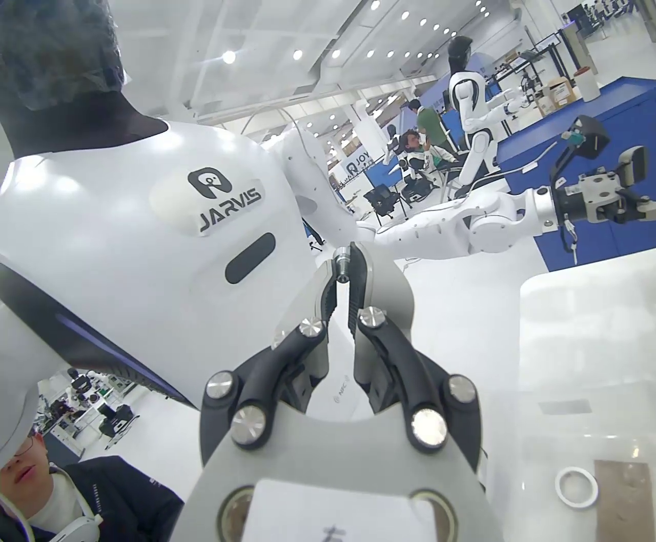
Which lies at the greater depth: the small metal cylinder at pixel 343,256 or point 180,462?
I'd go with point 180,462.

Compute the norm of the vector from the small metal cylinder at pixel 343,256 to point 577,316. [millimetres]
Straight line: 585 mm.

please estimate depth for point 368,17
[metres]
It's about 4.885 m away.

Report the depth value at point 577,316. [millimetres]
Point 577,316 sits about 469 mm away.

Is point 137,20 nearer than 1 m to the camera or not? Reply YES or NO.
NO

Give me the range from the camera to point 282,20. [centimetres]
Roughly 376.2 cm from the viewpoint.

